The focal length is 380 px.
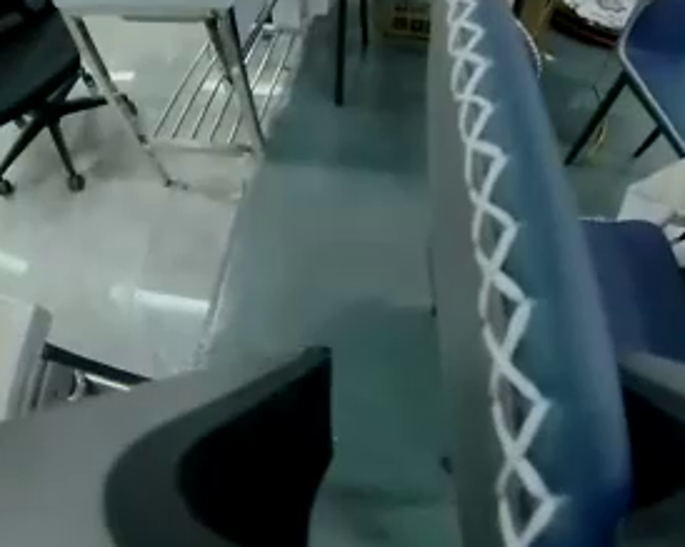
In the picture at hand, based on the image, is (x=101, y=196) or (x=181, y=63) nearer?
(x=101, y=196)

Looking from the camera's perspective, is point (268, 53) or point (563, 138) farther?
point (268, 53)

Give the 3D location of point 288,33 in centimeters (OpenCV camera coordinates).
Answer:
(-26.3, -93.6, 134.4)

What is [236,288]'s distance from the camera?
0.931 meters

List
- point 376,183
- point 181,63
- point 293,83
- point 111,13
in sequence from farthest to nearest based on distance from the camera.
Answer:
point 181,63 > point 293,83 > point 376,183 > point 111,13

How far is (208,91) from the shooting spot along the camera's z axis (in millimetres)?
1381

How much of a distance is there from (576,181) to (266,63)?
1182 mm

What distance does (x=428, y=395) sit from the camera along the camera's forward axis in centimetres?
82.1

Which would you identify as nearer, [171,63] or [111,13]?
[111,13]

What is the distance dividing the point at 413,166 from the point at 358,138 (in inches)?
7.34

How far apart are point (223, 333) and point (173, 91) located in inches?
45.77

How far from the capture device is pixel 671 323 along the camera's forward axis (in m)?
0.419

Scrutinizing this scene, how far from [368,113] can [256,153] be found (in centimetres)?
36.1

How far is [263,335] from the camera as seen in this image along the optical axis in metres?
0.888

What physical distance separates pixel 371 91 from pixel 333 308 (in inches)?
28.19

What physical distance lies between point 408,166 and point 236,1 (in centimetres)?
61.4

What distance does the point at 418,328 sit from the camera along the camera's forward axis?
0.872 metres

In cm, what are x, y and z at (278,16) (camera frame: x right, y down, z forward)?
(-30.5, -98.3, 129.2)

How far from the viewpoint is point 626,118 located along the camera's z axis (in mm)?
1082

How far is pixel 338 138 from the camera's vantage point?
3.510 ft

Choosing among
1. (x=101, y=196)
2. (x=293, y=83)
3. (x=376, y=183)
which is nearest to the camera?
(x=376, y=183)

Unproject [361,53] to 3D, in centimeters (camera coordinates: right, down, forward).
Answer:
(3.6, -77.8, 120.8)

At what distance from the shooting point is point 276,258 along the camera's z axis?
952 millimetres
